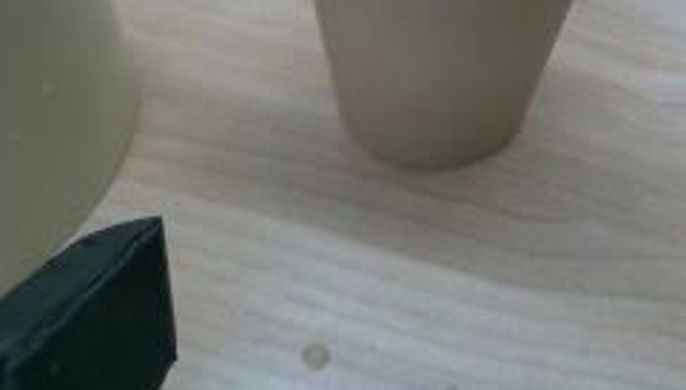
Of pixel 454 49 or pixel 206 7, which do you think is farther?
pixel 206 7

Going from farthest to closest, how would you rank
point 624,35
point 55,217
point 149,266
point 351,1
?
1. point 624,35
2. point 55,217
3. point 351,1
4. point 149,266

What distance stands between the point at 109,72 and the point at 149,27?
0.158 ft

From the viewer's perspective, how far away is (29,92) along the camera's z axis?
130 mm

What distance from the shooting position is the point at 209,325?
139mm

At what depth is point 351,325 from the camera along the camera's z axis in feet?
0.45

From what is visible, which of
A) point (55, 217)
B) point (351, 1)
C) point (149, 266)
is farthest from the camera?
point (55, 217)

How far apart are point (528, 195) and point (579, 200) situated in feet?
0.04

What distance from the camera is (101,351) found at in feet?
0.24

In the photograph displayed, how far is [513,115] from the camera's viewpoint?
151 mm

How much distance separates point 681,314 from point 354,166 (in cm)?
8.6

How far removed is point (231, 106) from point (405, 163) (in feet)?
0.17

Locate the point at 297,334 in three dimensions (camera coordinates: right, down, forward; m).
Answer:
(-0.010, 0.031, 0.137)

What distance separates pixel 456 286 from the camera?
0.462 ft

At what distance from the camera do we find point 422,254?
146 mm

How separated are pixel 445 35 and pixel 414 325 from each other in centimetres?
6.2

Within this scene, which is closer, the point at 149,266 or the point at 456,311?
the point at 149,266

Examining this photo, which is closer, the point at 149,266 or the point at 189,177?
the point at 149,266

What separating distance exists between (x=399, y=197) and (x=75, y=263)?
0.09 m

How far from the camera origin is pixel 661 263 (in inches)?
5.53

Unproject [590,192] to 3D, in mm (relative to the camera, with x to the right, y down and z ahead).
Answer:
(64, -1, 154)

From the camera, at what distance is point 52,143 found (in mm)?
140

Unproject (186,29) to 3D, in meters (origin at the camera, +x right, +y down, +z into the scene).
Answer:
(-0.048, -0.052, 0.199)
